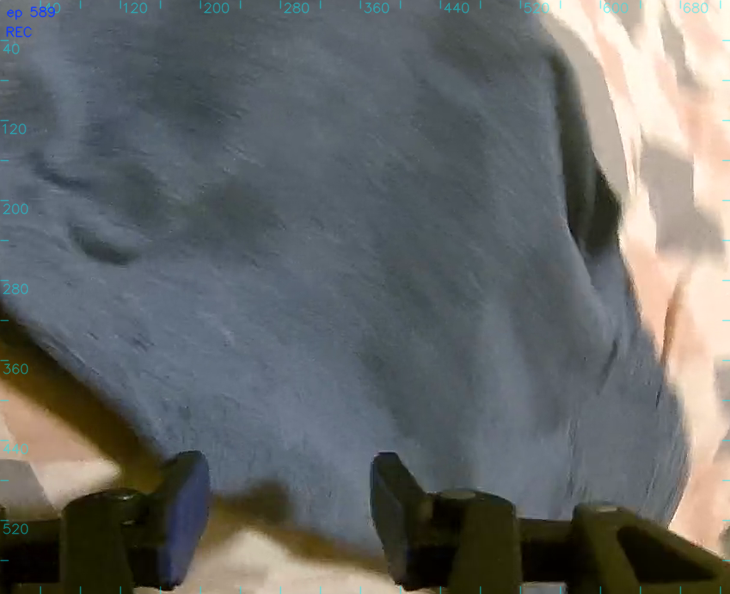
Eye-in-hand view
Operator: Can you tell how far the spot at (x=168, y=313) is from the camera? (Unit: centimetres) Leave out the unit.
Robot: 15.9
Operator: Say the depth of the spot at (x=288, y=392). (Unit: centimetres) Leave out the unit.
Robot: 19.4
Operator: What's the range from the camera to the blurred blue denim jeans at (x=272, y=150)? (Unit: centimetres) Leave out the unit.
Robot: 18.7
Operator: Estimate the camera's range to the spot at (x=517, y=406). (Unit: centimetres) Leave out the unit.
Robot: 30.7
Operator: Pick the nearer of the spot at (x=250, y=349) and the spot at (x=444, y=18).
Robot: spot at (x=250, y=349)
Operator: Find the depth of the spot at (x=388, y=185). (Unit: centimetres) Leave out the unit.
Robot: 22.8
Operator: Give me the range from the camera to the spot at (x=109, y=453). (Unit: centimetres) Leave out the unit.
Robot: 15.0
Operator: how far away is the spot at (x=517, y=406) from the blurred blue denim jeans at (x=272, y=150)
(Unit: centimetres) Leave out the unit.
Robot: 18.6
